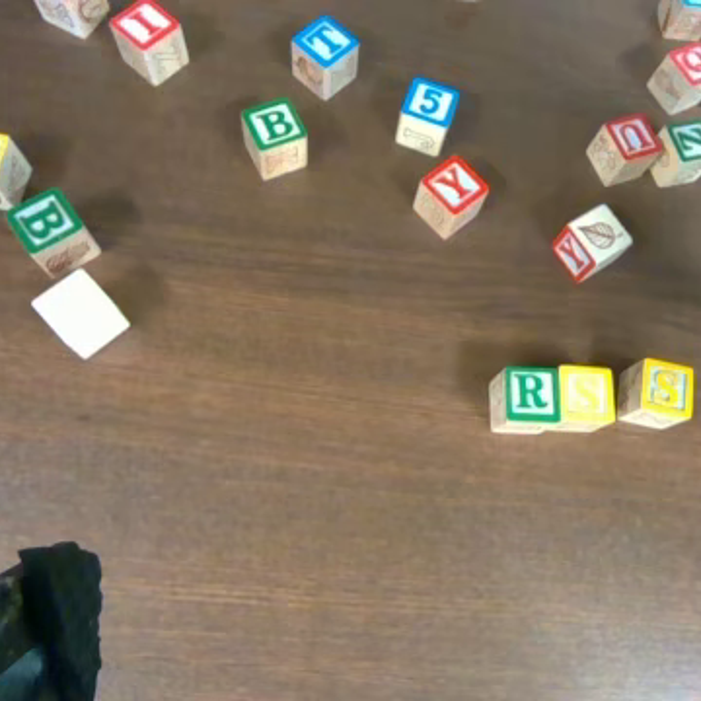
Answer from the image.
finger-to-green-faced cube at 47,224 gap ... 31.5 centimetres.
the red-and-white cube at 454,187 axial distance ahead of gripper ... 30.4 centimetres.
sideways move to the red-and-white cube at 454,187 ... Right 2.4 centimetres.
